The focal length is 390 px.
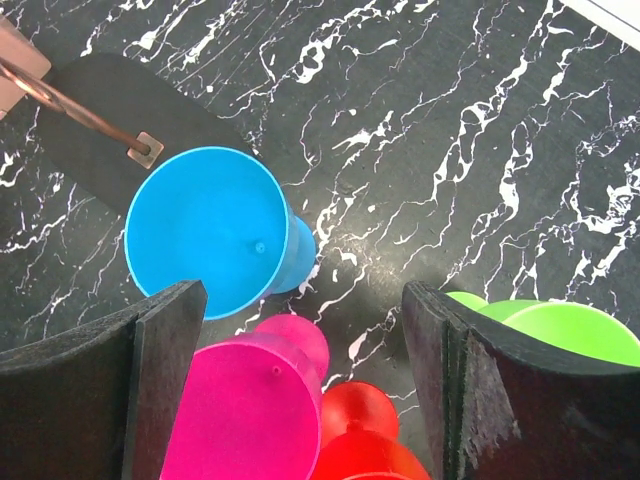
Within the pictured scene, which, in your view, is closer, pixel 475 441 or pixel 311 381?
pixel 475 441

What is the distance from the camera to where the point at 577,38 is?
0.35 meters

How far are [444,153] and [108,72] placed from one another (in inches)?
12.69

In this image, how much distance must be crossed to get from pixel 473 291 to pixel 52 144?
408 millimetres

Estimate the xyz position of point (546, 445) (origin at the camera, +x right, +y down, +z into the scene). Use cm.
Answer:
(3.6, 3.2, 6.2)

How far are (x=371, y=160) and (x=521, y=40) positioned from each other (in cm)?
17.6

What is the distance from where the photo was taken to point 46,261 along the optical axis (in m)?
0.37

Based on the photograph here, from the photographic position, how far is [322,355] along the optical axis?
1.115 ft

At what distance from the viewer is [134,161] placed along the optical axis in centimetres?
34.8

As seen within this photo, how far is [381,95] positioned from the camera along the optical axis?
1.177ft

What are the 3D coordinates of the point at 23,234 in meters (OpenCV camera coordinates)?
(-0.282, -0.009, 0.369)

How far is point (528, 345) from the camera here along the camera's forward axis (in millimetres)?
83

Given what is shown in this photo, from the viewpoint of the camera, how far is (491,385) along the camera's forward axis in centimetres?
7.7

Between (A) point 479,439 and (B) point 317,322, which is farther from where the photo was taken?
(B) point 317,322

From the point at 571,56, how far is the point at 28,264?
21.13 inches

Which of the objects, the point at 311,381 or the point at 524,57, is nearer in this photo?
the point at 311,381

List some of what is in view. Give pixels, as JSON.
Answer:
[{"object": "blue glass", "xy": [205, 230]}, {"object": "green glass", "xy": [560, 336]}]

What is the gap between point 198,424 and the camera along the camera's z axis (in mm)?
210
